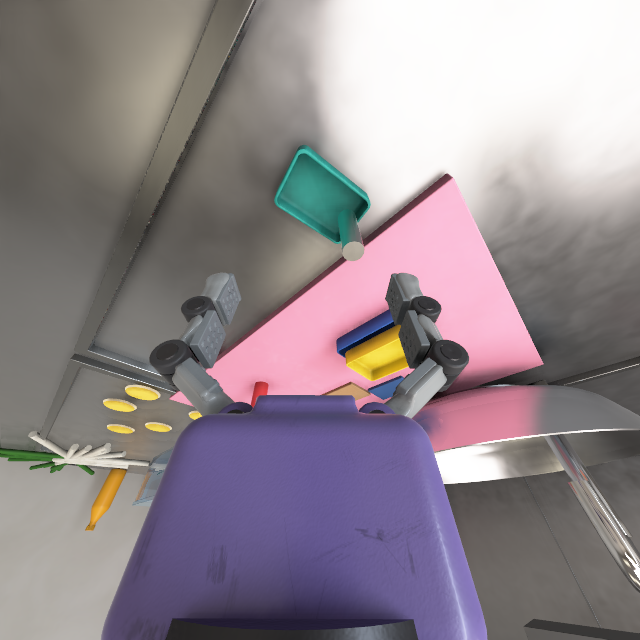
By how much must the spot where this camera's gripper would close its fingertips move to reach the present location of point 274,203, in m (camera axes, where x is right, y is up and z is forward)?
(-0.049, 0.115, 0.141)

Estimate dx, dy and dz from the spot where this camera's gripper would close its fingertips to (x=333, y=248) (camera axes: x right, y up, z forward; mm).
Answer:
(22, 76, 183)

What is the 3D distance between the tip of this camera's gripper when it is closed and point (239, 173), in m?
0.198

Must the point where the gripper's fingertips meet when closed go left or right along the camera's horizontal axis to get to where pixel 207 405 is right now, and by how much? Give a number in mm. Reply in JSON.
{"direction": "left", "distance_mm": 33}

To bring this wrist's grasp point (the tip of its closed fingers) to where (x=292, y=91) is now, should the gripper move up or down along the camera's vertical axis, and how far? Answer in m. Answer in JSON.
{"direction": "up", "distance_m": 0.179}

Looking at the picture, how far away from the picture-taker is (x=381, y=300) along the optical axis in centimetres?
35.5

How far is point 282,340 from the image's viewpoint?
1.392ft

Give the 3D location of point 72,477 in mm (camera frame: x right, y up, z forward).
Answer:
(-1515, -964, 1432)

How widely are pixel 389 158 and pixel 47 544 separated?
230.3 centimetres

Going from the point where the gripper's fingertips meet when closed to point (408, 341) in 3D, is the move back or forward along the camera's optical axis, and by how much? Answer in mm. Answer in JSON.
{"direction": "back", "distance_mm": 29}

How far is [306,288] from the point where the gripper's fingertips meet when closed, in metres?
0.221

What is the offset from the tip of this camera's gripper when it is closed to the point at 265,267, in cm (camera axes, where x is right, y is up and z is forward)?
(-7.4, 5.5, 20.4)

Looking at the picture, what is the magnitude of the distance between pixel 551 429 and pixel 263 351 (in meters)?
0.491

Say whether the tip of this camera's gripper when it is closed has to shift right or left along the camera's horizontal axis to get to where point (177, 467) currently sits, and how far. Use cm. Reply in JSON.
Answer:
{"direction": "left", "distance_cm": 2.7}

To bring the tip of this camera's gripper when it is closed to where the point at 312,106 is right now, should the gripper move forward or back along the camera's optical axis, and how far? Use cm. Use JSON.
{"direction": "forward", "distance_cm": 8.1}

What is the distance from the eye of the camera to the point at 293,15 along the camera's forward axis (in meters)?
0.174

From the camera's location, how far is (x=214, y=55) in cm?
17.8

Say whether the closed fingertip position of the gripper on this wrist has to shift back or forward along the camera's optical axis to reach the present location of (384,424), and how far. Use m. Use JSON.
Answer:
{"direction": "back", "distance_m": 0.073}

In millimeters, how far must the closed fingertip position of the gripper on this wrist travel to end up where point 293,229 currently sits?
191

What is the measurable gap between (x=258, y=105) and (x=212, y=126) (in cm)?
4.8
